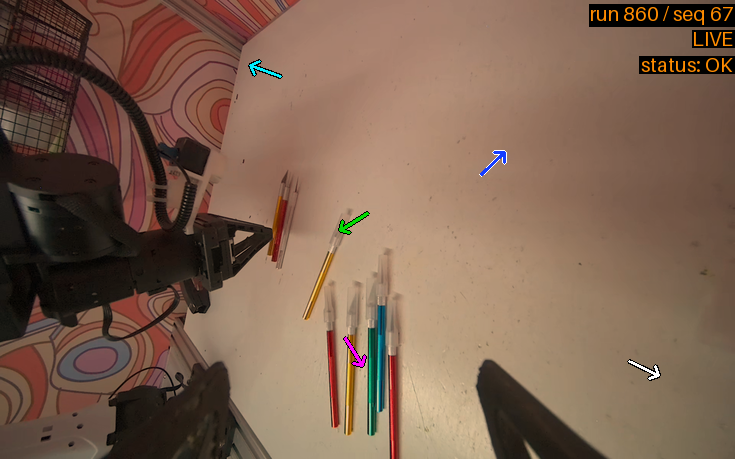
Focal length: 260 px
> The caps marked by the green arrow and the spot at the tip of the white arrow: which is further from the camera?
The caps marked by the green arrow.
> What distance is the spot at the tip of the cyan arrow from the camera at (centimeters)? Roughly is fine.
63 centimeters.
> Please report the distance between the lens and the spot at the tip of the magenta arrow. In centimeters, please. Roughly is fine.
28 centimeters.
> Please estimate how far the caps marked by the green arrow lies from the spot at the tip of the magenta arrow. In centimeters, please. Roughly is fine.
15 centimeters.
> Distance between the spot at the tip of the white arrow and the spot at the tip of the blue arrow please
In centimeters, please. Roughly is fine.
16 centimeters.
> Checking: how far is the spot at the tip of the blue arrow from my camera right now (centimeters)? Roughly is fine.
22 centimeters.
